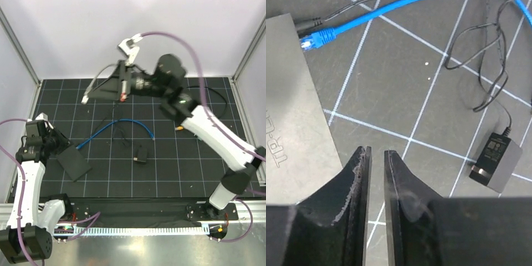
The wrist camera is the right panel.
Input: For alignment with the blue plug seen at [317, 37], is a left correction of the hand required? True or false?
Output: true
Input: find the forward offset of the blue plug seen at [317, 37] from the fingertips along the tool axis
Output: approx. 0.137 m
